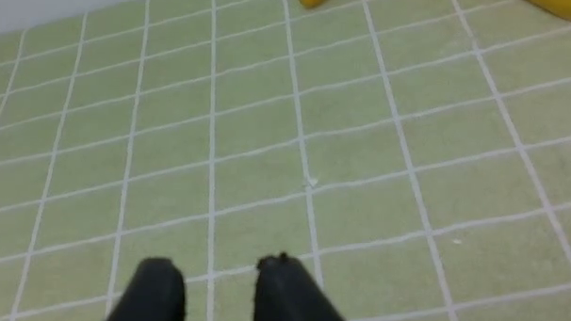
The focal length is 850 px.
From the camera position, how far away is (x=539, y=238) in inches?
13.34

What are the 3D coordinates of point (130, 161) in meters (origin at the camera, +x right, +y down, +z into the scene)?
(-0.080, 0.001, 0.435)

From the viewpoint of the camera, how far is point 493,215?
1.157ft

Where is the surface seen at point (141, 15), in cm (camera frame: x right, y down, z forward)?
(-9.4, -9.5, 54.9)

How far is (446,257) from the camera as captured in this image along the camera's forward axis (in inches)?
13.42

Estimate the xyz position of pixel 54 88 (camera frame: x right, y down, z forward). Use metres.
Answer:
(-0.140, -0.043, 0.505)

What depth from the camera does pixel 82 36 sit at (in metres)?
0.546

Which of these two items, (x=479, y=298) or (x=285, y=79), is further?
(x=285, y=79)

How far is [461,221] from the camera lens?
1.161 feet

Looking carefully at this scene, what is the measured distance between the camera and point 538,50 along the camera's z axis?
1.390 feet

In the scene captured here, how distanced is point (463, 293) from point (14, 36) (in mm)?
374

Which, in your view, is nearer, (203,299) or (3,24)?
(203,299)

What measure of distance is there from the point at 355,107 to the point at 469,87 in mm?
54

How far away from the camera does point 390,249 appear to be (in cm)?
35.1

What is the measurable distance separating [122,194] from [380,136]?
128 millimetres

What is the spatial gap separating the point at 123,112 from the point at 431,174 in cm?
18.1

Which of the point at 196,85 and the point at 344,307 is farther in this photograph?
the point at 196,85

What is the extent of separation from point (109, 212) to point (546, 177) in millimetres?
197

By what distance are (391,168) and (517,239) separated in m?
0.067

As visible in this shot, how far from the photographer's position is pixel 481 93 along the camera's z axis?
0.410 meters

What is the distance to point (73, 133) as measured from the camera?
1.529 ft
